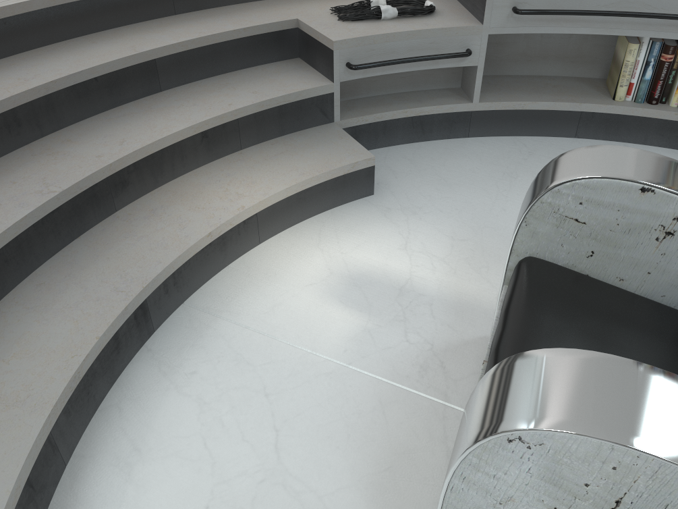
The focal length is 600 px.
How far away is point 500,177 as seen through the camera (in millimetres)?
2502

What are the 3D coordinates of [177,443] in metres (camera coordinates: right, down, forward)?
(-0.40, 0.47, 1.49)

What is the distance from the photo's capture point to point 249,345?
5.74ft

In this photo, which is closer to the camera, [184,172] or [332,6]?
[184,172]

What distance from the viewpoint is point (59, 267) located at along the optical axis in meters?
1.76

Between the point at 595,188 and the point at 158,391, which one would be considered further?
the point at 158,391

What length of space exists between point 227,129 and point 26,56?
791 mm

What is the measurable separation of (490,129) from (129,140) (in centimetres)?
162

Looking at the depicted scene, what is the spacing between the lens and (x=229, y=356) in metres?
1.72

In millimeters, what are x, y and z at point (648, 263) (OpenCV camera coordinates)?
(672, 19, 1301)

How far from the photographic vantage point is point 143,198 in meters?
2.07

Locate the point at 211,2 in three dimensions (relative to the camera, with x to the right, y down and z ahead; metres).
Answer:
(-0.58, -1.15, 2.68)

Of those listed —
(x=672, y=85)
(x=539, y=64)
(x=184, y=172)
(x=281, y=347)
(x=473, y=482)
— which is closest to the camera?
(x=473, y=482)

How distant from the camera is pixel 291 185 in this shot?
2125mm

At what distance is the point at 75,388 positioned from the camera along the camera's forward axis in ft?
4.79

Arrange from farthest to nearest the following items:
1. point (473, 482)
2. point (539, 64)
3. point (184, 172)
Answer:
point (539, 64)
point (184, 172)
point (473, 482)

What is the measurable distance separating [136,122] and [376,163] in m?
1.01

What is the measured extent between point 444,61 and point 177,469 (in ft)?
6.33

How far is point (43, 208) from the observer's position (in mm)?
1730

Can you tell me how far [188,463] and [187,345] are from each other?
1.28 ft

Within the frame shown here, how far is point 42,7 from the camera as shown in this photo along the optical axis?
2.23 meters

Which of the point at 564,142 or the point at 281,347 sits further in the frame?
the point at 564,142

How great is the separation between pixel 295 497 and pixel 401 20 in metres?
1.97
